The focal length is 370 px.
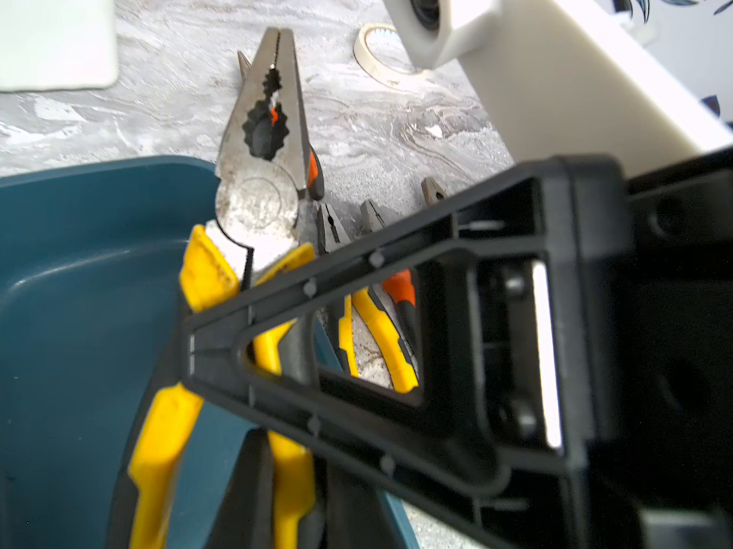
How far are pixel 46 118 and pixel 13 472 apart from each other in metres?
0.215

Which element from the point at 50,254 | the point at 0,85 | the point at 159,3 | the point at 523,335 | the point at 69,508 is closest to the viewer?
the point at 523,335

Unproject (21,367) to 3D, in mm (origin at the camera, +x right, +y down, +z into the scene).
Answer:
(-172, 44, 158)

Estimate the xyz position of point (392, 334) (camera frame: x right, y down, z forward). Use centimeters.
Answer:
(1.5, 3.5, 25.0)

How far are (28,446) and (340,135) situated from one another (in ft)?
1.004

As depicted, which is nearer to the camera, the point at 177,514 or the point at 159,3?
the point at 177,514

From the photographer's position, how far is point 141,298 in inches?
7.86

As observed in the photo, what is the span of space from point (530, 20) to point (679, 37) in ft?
1.986

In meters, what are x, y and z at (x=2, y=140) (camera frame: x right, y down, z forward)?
(-0.242, -0.083, 0.200)

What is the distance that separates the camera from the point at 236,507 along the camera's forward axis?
0.236 feet

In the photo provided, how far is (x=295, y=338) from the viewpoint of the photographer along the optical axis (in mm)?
85

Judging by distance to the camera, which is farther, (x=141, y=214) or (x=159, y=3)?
(x=159, y=3)

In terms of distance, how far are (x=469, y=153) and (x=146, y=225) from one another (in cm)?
33.4

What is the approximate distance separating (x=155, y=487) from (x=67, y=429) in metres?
0.120

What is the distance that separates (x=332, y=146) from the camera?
1.085 ft

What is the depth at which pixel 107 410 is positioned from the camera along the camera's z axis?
0.557 ft

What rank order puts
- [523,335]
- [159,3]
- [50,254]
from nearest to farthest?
[523,335] → [50,254] → [159,3]

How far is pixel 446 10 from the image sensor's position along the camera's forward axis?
100 mm

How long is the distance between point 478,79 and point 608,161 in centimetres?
6.8

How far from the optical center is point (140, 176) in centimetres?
17.9

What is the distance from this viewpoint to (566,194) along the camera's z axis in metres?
0.069

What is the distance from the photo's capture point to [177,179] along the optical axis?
0.190 metres

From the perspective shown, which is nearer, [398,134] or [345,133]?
[345,133]
